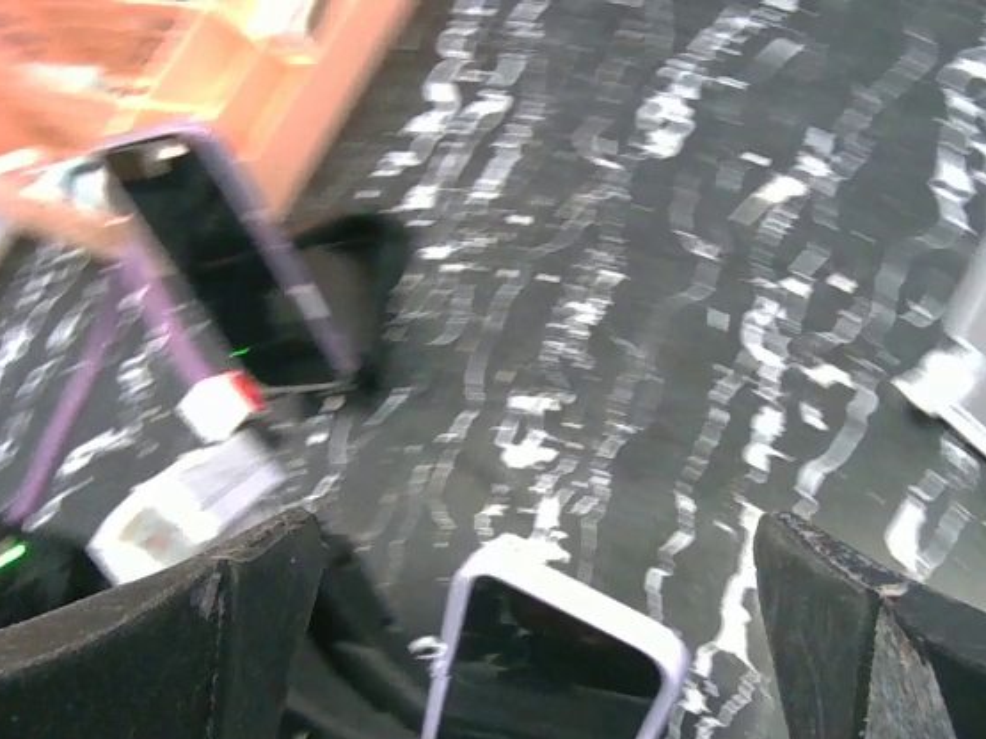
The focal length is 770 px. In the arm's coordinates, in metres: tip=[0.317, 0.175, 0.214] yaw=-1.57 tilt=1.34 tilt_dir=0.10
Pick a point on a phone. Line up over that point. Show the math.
Phone: pixel (555, 661)
Spot straight below the gripper: (742, 670)
Error right in the image ≈ -0.042 m
Error up in the image ≈ -0.007 m
Image right, in the arm's axes = (cos(yaw), sin(yaw)) = (cos(-1.57), sin(-1.57)) = (0.001, -1.000)
Image up, in the arm's axes = (-sin(yaw), cos(yaw)) = (1.000, 0.001)
Move = error right × image right + error up × image up = -0.042 × (0.001, -1.000) + (-0.007) × (1.000, 0.001) = (-0.007, 0.042) m
Goal = tip + move = (0.317, 0.175) + (-0.007, 0.042) = (0.310, 0.217) m
Length of the move = √((-0.007)² + 0.042²) = 0.043 m
Already lined up (within 0.02 m)? 0.043 ≥ 0.02, so no
